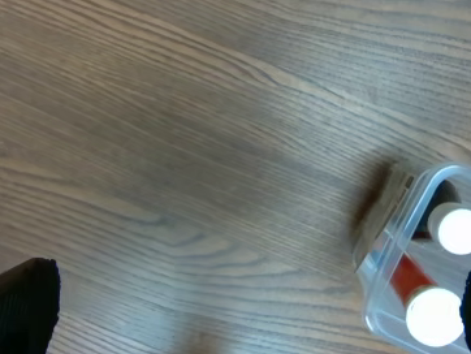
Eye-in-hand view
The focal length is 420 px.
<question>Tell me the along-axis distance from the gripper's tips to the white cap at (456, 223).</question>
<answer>142 mm</answer>
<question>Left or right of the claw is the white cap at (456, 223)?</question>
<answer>right</answer>
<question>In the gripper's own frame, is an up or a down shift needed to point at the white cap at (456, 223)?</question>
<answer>down</answer>
